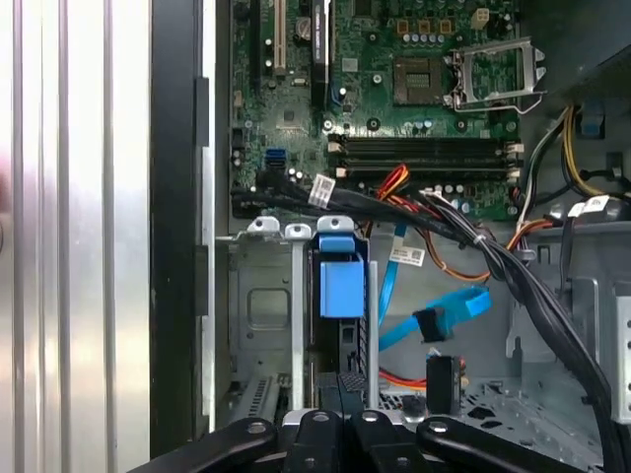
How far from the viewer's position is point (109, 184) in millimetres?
347

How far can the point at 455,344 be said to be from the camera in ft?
1.138

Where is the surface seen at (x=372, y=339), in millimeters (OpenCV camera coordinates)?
(30, 50, 197)

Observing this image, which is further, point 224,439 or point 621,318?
point 621,318

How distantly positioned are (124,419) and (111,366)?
48 mm

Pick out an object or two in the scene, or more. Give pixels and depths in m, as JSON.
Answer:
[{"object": "disk", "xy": [341, 286], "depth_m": 0.188}]

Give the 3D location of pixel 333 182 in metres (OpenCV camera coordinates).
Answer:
(0.013, -0.037, 0.249)

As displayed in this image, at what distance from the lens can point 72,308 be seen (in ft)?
1.127

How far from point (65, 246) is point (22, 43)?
18.7 cm

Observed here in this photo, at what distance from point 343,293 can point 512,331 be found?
0.171 m

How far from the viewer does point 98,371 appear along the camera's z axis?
0.343 metres

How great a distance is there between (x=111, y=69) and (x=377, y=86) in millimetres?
237

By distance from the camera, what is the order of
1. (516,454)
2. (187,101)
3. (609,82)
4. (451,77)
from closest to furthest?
(516,454) < (187,101) < (609,82) < (451,77)

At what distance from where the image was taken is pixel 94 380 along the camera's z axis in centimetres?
34.2

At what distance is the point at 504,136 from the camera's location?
1.091 ft

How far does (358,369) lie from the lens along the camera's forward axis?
0.194 m

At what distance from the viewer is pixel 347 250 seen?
0.608 ft

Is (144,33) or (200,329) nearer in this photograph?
(200,329)
